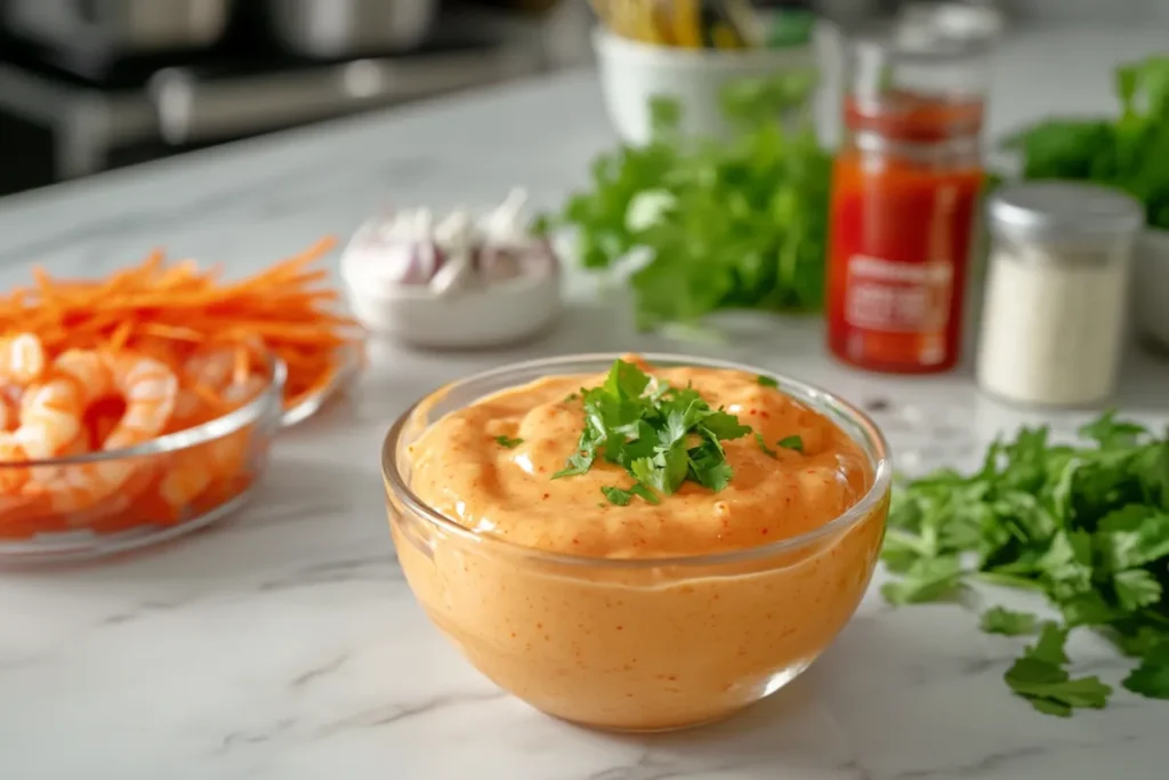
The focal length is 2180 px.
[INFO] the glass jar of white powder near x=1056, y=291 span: 8.1 centimeters.
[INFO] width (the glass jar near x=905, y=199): 5.4 centimeters.
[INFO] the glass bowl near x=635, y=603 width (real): 12.6 centimeters.
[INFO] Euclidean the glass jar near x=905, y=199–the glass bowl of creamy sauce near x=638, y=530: 26.7 centimeters.
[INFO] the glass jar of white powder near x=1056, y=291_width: 5.0 centimeters.
